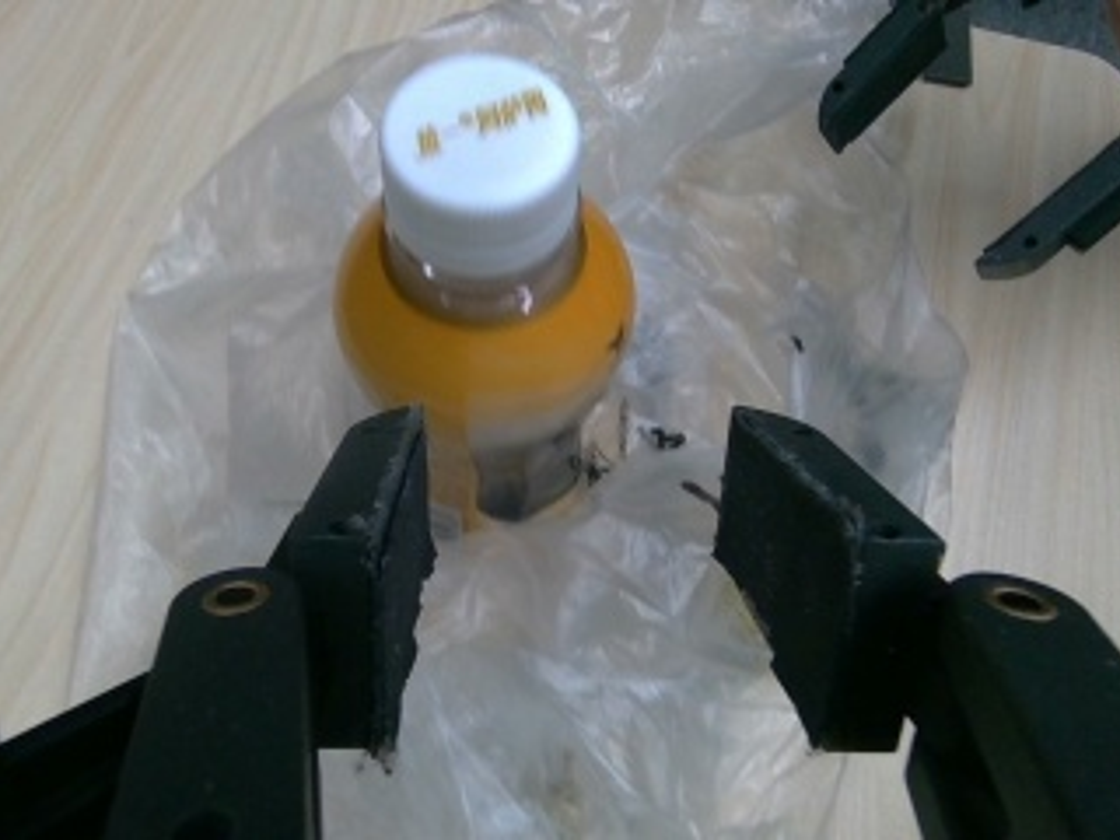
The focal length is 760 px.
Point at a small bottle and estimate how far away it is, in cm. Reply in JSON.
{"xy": [481, 285], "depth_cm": 12.1}
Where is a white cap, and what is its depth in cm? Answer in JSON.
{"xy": [481, 117], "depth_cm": 11.0}
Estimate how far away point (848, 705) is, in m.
0.08
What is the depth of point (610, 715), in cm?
17.0
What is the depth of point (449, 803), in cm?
16.2
